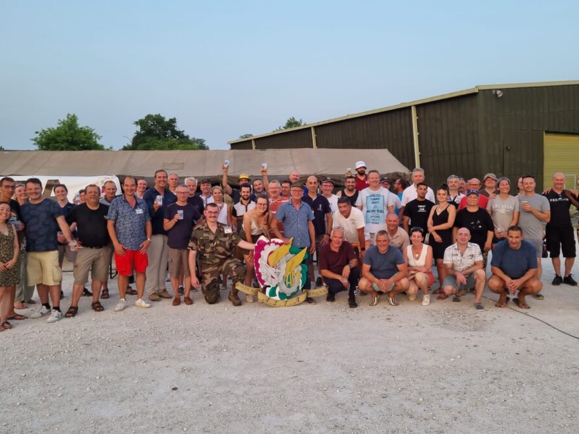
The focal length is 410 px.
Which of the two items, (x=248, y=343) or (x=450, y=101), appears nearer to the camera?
(x=248, y=343)

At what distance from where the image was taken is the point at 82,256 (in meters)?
5.60

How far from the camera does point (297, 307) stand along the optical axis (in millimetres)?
5673

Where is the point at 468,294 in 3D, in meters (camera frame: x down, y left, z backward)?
(1.14, -2.64, -5.94)

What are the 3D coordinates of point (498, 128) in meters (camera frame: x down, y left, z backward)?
(-3.53, -8.38, -16.12)

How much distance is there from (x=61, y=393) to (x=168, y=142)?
42.1 meters

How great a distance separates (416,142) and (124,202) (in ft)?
49.0

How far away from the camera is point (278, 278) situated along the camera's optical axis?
573 cm

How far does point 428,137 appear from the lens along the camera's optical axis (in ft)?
58.3

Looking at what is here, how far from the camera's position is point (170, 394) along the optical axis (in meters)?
3.32

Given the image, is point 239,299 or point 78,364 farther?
point 239,299

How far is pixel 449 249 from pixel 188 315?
364cm

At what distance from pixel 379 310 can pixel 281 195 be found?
2.87 metres

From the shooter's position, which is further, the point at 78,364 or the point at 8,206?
the point at 8,206

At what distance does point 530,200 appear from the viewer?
5.85 meters

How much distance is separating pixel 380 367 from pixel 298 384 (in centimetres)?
77

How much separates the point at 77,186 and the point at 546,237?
9.53 metres

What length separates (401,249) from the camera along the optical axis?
19.7 ft

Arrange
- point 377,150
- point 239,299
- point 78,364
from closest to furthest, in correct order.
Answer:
point 78,364 → point 239,299 → point 377,150

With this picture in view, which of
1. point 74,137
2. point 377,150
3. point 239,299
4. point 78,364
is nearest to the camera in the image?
point 78,364

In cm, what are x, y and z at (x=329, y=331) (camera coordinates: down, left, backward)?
(129, -46, -463)

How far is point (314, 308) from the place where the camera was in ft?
18.3

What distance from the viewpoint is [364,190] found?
6.49 meters
